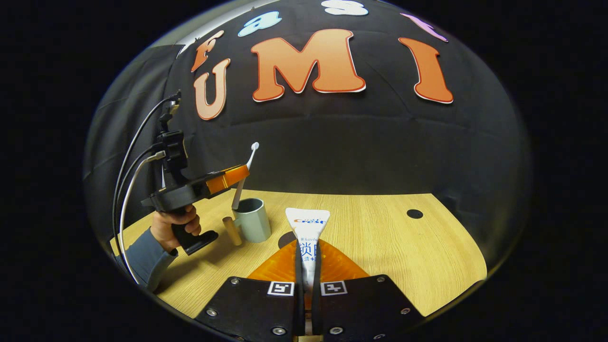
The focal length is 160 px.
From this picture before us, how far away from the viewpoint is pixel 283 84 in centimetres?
39.1

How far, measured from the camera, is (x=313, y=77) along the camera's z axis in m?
0.356

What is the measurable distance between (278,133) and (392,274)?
51.9cm

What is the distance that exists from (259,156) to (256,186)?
0.471ft

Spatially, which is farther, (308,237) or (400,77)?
(400,77)

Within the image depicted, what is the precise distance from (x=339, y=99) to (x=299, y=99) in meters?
0.118

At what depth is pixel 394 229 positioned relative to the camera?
303 mm

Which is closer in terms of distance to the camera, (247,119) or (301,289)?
(301,289)

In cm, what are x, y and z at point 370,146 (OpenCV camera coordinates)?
(18.3, -9.6, 40.6)

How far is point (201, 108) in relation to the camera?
529mm

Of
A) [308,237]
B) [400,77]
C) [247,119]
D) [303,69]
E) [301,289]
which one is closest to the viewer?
[301,289]

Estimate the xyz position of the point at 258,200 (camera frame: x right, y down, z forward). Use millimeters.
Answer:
(-104, 60, 319)

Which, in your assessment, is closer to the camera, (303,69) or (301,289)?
(301,289)

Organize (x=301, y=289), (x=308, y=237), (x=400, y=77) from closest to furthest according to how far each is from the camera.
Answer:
(x=301, y=289) → (x=308, y=237) → (x=400, y=77)

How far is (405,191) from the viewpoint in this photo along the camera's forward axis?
43.7 cm

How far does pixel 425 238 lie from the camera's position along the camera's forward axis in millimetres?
241

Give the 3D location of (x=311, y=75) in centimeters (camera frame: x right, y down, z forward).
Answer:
(1.4, -32.9, 35.4)

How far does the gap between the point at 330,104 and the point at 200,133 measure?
61.3cm

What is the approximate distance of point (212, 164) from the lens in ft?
2.080

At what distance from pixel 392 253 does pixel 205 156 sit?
82.4 cm

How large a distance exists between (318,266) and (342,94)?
0.432 meters

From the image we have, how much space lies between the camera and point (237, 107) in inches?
18.58

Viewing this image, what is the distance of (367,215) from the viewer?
0.373 meters
